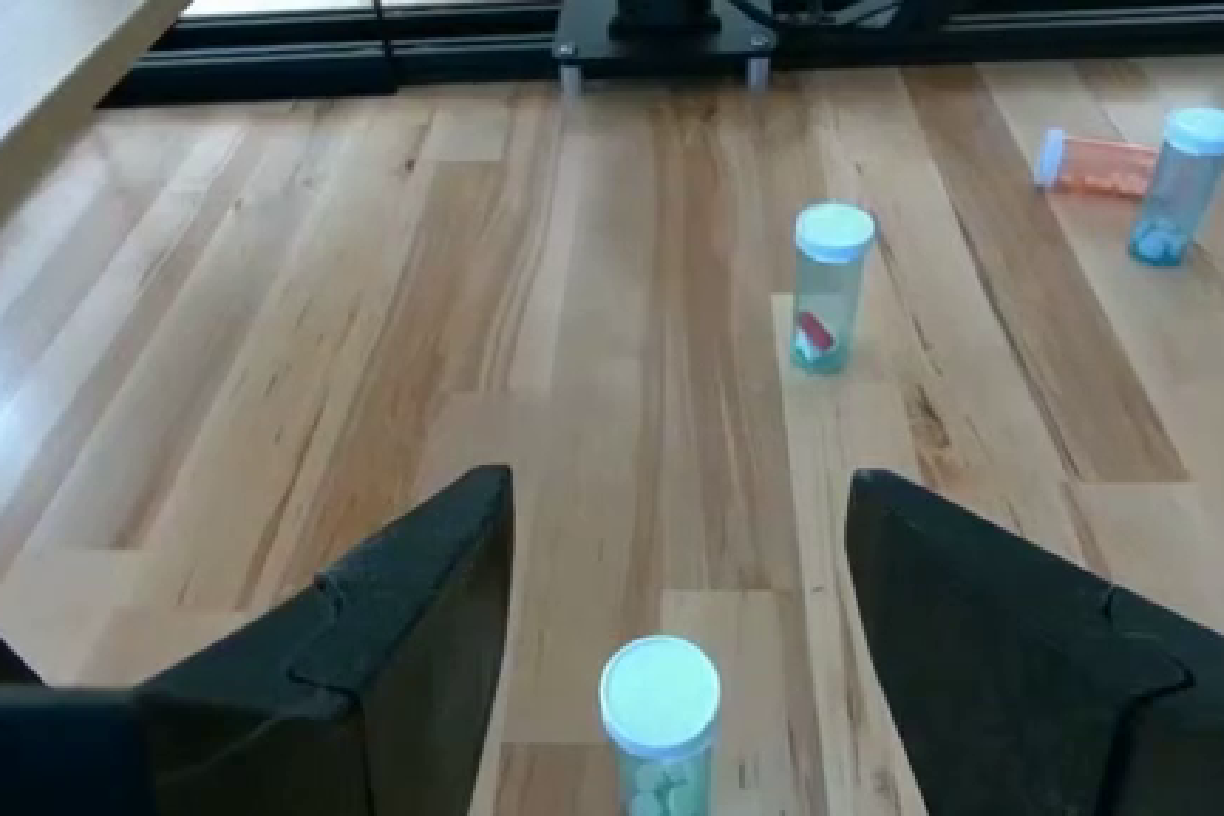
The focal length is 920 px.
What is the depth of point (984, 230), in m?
0.409
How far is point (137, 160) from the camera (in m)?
0.508
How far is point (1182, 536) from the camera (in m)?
0.287
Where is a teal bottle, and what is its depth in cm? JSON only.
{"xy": [664, 729], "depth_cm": 19.2}
